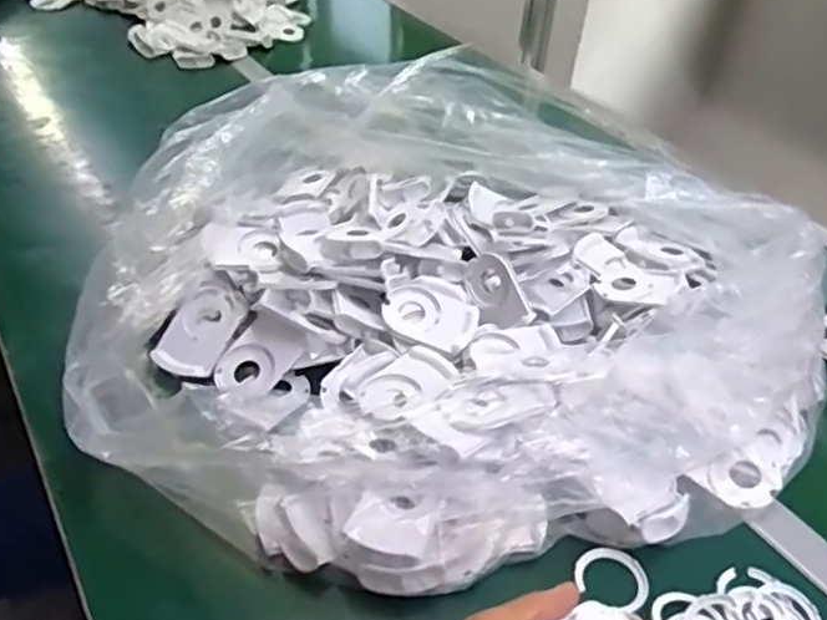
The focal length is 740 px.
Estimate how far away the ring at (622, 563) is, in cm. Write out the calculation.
Edges: (575, 562), (650, 592)
True span ≈ 5.8 cm
Apparent span = √((650 − 575)² + (592 − 562)²) = 81 px
Distance from the camera = focal length × true span ÷ apparent span = 740 × 5.8 ÷ 81 = 53.0 cm
